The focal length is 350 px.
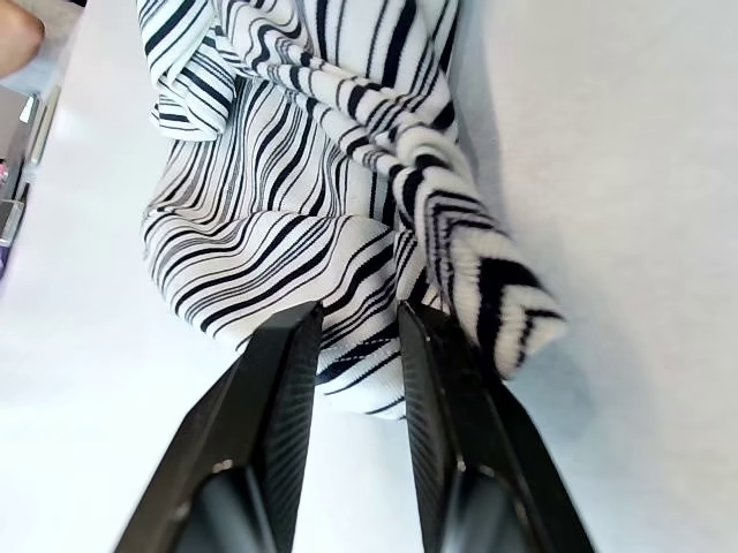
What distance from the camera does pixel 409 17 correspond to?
0.10m

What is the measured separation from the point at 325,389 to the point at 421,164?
0.220ft

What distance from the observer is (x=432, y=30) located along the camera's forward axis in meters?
0.11

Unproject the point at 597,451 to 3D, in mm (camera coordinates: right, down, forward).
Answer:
(50, 35, 78)

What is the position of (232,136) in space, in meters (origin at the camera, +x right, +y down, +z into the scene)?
(-0.076, -0.087, 0.190)

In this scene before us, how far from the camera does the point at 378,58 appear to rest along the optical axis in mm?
109

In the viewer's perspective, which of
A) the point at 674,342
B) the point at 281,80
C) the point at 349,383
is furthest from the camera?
the point at 281,80

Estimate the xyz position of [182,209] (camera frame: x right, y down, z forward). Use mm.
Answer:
(-102, -47, 189)

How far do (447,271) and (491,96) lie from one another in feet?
0.22

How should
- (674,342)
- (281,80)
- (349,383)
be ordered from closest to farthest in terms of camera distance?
(674,342) → (349,383) → (281,80)

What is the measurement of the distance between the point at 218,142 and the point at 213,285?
0.10 metres

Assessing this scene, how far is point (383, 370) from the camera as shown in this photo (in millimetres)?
97

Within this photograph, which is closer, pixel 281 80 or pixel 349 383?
pixel 349 383

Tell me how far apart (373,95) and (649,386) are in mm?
108

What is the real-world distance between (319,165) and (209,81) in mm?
109

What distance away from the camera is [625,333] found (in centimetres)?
8.0

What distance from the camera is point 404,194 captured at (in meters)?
0.09

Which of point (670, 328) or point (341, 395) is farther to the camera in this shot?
point (341, 395)

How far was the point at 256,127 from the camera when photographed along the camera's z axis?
0.569ft

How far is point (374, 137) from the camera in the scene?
108 millimetres

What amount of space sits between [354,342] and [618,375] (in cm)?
6.5

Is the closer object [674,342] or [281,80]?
[674,342]

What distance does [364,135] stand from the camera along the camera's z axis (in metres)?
0.11
